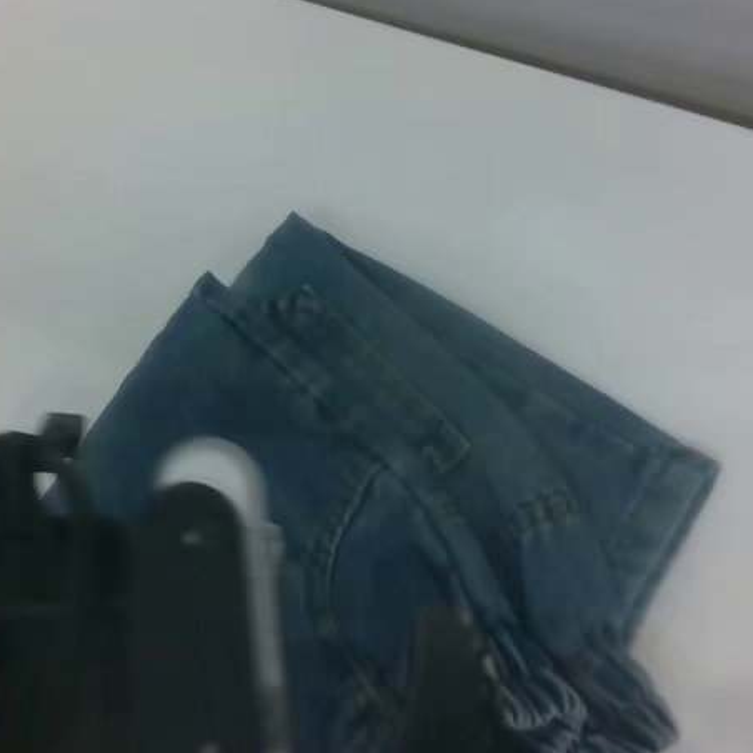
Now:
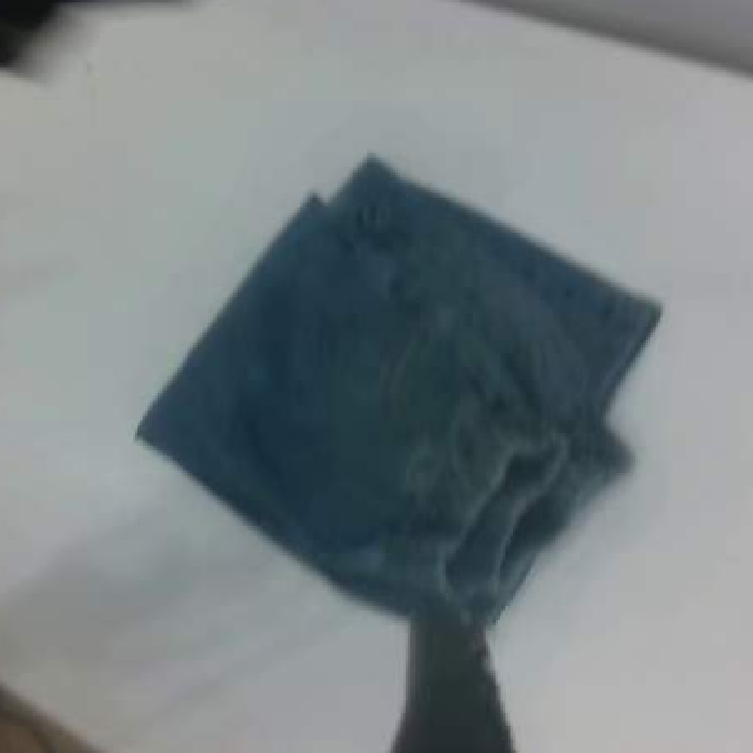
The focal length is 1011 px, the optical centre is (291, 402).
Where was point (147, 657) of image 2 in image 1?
out of view
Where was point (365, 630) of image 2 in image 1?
out of view
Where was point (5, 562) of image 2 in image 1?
out of view
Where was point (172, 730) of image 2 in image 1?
out of view
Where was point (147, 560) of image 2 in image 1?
out of view
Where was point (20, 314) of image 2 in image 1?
out of view
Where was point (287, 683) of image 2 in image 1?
out of view
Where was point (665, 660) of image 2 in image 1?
out of view
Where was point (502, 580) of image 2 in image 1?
out of view
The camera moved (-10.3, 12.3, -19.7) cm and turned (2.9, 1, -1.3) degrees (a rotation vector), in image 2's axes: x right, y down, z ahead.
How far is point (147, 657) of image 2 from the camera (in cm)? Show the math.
Match in image 1: out of view, so can't triangulate
Estimated depth ≈ 62.3 cm
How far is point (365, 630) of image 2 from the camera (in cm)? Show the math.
Match in image 1: out of view, so can't triangulate
Estimated depth ≈ 59.2 cm
